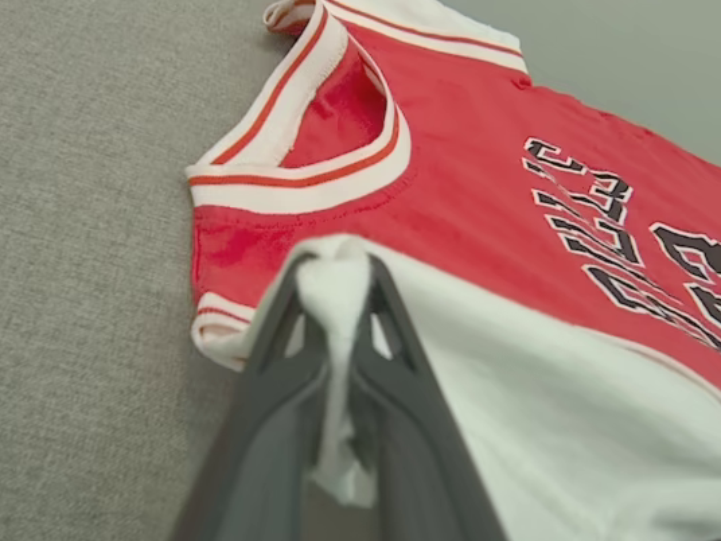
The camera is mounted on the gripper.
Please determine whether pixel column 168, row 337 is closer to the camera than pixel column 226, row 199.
yes
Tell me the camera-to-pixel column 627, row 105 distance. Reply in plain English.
Maybe 83.2 cm.
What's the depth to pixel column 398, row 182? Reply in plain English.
Depth: 25.6 cm.
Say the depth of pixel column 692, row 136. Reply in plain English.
Estimated at 86.8 cm.
